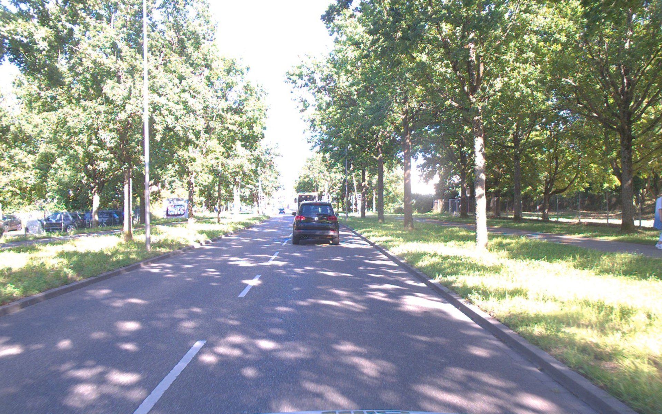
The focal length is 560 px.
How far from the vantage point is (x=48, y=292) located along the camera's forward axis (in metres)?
9.94

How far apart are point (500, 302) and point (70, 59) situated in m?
10.7

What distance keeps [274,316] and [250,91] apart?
26.6 m

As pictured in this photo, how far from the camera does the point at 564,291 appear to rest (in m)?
8.34

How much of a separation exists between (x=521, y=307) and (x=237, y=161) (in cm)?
3939

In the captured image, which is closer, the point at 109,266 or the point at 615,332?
the point at 615,332

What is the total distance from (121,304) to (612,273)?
911cm

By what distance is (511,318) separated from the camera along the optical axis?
6.88 meters

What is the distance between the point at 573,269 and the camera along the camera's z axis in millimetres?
11690

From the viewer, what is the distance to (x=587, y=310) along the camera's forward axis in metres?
6.67

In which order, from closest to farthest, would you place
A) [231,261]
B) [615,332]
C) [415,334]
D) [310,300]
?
1. [615,332]
2. [415,334]
3. [310,300]
4. [231,261]

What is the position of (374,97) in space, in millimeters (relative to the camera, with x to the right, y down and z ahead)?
(1816, -4871, 26819)

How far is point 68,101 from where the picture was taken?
22168 mm

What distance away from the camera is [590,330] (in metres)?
5.88

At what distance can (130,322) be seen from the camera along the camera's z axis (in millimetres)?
7514

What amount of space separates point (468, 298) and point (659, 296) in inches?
111

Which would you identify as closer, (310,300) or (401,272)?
(310,300)

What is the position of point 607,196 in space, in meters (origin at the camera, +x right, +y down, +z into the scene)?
(14.06, -0.35, 28.90)

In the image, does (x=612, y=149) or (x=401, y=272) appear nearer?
(x=401, y=272)

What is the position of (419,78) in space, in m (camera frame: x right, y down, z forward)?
(2.65, -3.83, 17.81)

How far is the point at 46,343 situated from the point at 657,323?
692 centimetres

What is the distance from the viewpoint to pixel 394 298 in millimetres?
9178

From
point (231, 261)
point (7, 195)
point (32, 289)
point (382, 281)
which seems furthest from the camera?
point (7, 195)
